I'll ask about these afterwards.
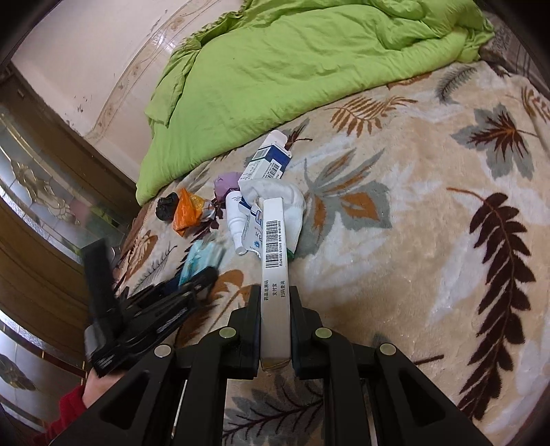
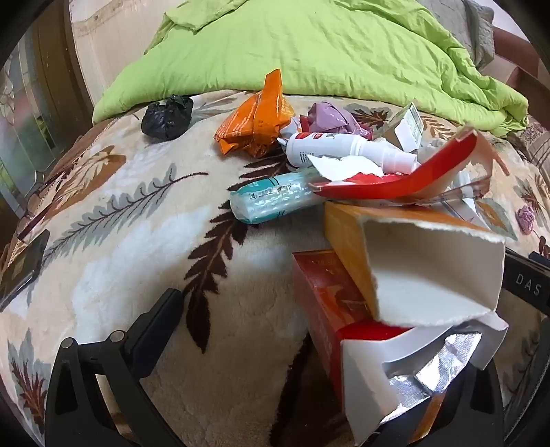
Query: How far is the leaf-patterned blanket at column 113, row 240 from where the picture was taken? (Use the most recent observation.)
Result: 13.7cm
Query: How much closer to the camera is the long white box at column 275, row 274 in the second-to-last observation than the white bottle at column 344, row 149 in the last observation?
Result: 2.3cm
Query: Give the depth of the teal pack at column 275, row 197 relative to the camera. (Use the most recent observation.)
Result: 10.5cm
